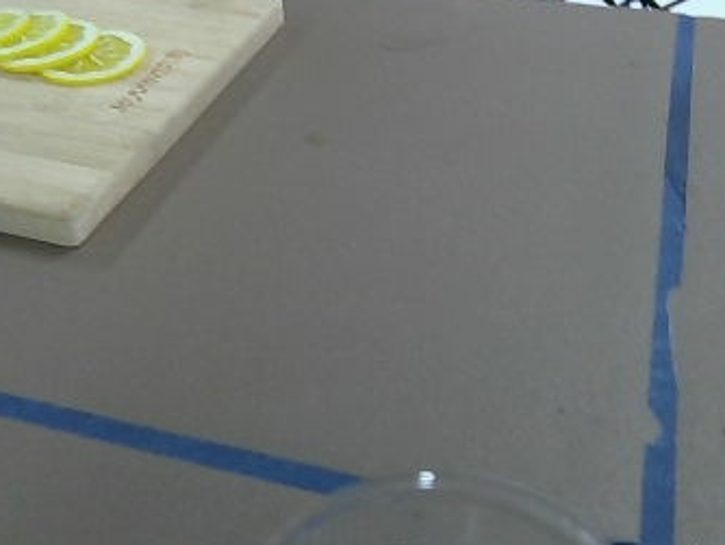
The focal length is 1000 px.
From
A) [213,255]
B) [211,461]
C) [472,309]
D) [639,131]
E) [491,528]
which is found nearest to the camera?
[491,528]

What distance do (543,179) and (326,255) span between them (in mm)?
114

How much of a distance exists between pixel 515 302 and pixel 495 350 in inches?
1.17

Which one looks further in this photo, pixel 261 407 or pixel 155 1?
pixel 155 1

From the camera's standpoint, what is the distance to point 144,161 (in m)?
0.457

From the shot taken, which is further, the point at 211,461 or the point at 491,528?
the point at 211,461

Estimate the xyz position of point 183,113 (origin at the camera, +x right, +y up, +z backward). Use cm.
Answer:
(-8.8, 7.7, -48.4)

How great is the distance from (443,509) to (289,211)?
0.173 meters

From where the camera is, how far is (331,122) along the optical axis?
50.4 centimetres

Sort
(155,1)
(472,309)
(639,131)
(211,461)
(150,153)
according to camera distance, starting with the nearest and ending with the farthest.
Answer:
(211,461) → (472,309) → (150,153) → (639,131) → (155,1)

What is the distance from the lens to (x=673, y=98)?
0.523 meters

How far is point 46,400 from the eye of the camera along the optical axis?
35.2cm

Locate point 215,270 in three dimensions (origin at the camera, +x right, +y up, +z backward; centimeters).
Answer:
(-6.0, 0.1, -41.1)

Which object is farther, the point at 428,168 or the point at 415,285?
the point at 428,168

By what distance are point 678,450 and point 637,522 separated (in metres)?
0.034

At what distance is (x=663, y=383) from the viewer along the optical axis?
0.362 meters

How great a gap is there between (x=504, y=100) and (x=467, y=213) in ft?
0.351

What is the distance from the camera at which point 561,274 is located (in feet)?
1.344

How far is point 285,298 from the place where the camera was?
0.396m

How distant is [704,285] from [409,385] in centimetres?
13.3

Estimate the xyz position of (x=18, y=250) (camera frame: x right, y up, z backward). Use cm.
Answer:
(-14.4, 0.9, -41.9)

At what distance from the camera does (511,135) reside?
49.5 centimetres

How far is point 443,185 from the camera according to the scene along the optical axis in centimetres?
46.0
